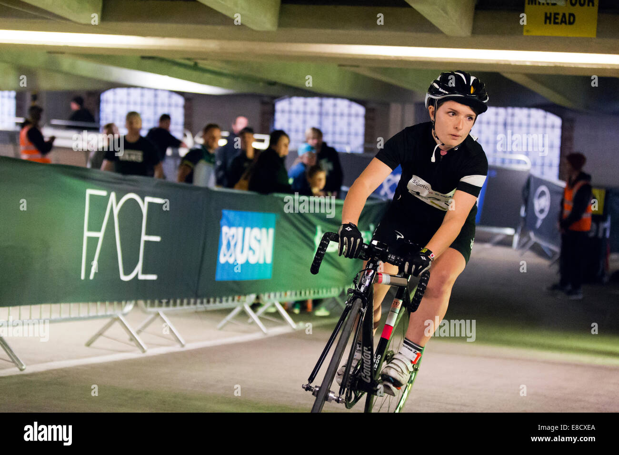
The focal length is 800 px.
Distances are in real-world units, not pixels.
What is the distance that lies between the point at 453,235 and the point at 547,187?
16.8 m

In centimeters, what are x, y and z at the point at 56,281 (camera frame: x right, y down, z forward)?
(-218, 46, 689)

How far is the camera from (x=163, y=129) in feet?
44.0

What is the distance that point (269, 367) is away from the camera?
24.9 feet

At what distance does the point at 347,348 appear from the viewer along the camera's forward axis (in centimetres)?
940

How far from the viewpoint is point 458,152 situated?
4695 mm

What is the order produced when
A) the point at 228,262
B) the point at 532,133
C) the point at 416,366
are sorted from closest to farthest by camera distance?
the point at 416,366 → the point at 228,262 → the point at 532,133

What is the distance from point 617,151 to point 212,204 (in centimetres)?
2338

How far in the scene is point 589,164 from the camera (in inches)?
1146

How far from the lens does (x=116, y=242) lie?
742cm

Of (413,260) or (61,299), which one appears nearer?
(413,260)

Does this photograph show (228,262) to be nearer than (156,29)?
Yes

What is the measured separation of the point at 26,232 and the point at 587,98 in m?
18.4

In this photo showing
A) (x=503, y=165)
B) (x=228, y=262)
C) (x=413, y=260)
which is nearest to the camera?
(x=413, y=260)

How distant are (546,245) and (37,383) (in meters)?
16.6

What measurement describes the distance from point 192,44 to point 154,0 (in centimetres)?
83

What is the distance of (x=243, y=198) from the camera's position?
29.7 ft

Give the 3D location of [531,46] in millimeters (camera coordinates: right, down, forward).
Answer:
(2790, -2276, 10055)

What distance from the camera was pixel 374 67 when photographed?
16.1 metres

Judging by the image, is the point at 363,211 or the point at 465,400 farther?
the point at 363,211

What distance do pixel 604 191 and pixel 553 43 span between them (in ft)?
30.3

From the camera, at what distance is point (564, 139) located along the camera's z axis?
2981cm

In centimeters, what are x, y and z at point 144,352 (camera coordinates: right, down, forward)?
(-165, 125, 800)
